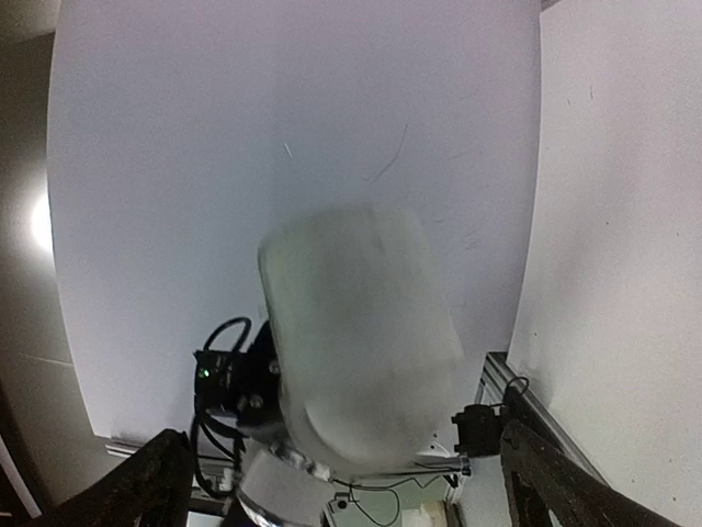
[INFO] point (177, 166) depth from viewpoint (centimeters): 62.0
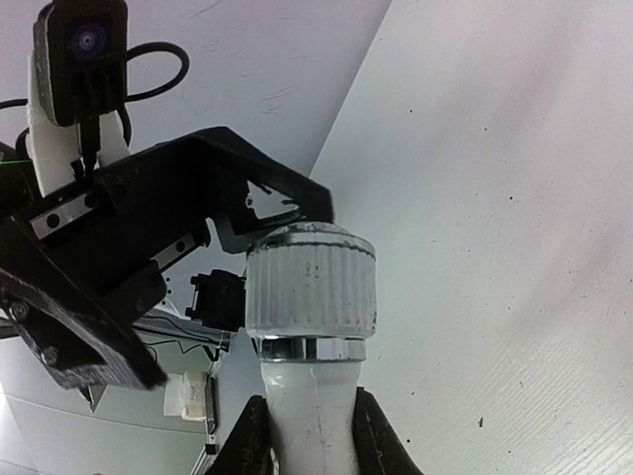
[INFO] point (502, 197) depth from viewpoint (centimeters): 25.0
